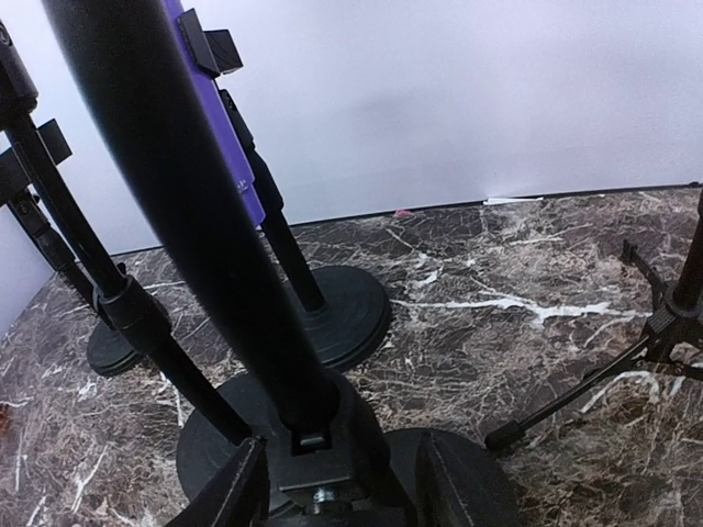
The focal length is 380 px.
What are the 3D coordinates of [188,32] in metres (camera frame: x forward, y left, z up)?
(0.130, 0.065, 0.099)

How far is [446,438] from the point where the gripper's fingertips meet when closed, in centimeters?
11.7

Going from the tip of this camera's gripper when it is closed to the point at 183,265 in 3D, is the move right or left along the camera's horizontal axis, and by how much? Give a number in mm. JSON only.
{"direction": "left", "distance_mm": 20}

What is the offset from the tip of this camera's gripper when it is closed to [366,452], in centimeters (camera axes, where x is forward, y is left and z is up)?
(-2.7, -0.4, 1.6)

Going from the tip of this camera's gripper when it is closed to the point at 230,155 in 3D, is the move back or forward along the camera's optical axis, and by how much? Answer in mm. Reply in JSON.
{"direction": "forward", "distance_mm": 68}

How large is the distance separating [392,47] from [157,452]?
0.396 meters

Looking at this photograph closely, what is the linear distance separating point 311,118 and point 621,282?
324 millimetres

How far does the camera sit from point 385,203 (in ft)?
1.364

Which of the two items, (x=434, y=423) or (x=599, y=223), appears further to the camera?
(x=599, y=223)

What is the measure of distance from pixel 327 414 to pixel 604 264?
0.282m

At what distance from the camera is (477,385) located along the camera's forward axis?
0.217 meters

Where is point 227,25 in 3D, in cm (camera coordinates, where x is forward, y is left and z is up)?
(31.5, 11.4, 24.0)

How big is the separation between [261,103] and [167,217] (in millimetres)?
372

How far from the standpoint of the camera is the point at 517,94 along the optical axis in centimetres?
30.2

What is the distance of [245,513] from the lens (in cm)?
7.0

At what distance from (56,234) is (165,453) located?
0.730 feet

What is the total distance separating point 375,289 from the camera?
0.292 m

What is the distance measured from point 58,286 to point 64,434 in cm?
39.5

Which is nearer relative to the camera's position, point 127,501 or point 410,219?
point 127,501

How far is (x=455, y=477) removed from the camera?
7.0 cm

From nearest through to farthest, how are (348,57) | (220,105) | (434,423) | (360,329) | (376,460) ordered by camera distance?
(376,460)
(220,105)
(434,423)
(360,329)
(348,57)

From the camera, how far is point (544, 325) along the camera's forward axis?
0.760ft

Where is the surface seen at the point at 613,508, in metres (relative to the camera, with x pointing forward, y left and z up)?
(0.129, -0.140, -0.126)

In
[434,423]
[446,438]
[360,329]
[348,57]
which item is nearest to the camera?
[446,438]

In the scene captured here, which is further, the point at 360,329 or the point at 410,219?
the point at 410,219

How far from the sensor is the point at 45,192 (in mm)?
109

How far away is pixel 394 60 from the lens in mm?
309
